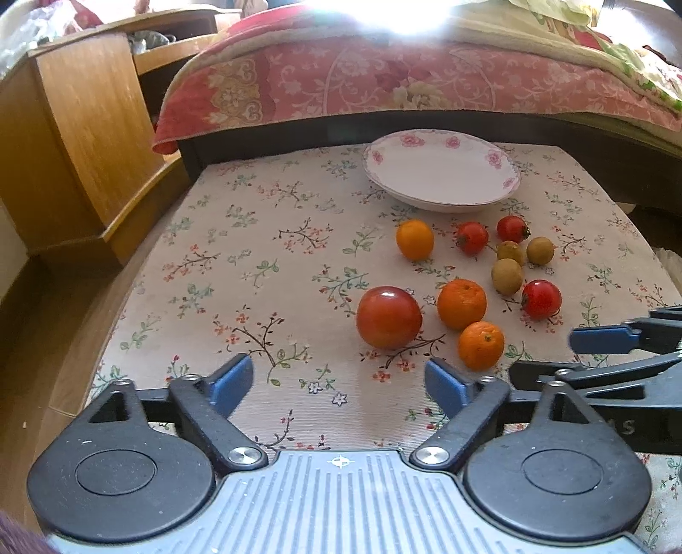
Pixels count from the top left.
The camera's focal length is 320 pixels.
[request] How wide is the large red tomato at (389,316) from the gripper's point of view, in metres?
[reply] 0.042 metres.
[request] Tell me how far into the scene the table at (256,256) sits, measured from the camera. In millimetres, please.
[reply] 289 millimetres.
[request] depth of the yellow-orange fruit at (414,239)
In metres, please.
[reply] 0.252 metres.
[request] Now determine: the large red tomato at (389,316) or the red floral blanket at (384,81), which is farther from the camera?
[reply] The red floral blanket.
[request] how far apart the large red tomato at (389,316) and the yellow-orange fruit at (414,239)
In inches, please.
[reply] 3.5 inches.
